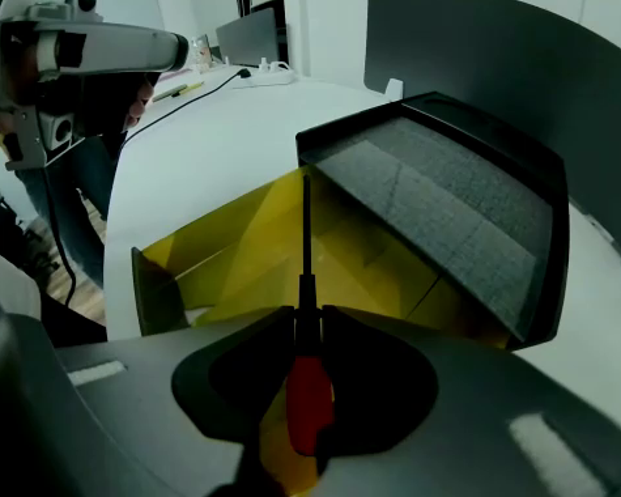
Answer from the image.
the spot at [466, 151] camera range (inches) = 5.9
range to the open yellow drawer near [215, 247] (inches) = 6.6
lens-to-spot at [473, 250] distance (inches) = 4.0
camera range to the spot at [345, 47] (inches) = 16.2
line length the spot at [345, 47] to the open yellow drawer near [215, 247] (inches) = 27.2
lens-to-spot at [428, 47] distance (inches) = 8.2
